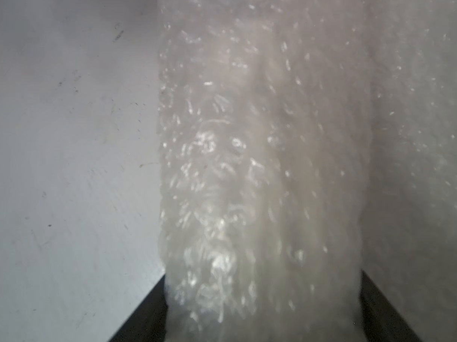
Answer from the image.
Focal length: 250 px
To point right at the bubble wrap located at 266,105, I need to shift 0 millimeters to the left and 65 millimeters up.
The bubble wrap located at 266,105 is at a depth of 65 millimeters.
